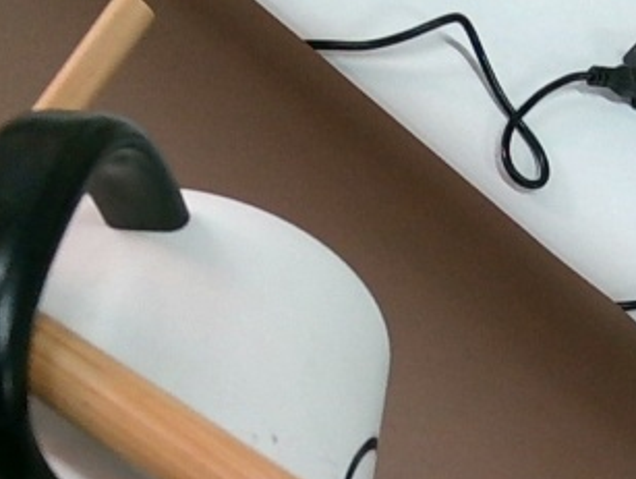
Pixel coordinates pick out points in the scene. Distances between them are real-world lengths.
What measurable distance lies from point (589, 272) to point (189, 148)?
272 millimetres

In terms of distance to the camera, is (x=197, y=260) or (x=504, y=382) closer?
(x=197, y=260)

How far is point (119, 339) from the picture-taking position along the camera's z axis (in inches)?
5.25

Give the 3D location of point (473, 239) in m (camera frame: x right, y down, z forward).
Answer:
(0.097, 0.001, 0.499)

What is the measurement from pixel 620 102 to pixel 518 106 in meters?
0.089

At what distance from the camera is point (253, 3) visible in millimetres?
519

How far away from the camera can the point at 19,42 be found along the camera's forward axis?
1.533ft

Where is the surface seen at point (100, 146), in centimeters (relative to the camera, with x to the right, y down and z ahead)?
(-2.8, -1.2, 11.0)

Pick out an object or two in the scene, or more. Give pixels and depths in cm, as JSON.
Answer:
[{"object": "wooden peg", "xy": [131, 426], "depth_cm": 9.7}]

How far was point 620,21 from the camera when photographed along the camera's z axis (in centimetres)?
61.6

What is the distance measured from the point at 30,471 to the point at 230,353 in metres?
0.044

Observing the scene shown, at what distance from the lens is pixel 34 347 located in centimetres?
10.5

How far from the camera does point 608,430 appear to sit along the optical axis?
18.75 inches

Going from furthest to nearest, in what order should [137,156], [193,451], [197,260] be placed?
1. [197,260]
2. [137,156]
3. [193,451]

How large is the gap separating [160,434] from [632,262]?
507 mm

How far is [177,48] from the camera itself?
0.492 metres

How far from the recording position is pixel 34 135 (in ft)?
0.348

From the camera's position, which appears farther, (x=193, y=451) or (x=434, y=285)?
(x=434, y=285)
